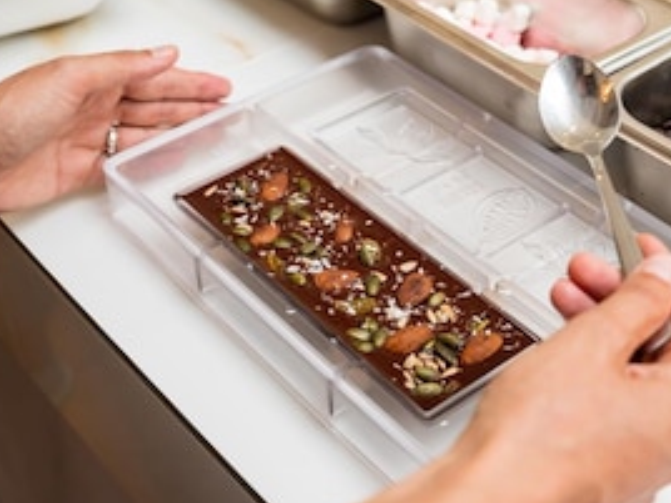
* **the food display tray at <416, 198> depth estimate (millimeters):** 691
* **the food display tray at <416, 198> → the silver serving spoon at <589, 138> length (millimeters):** 86
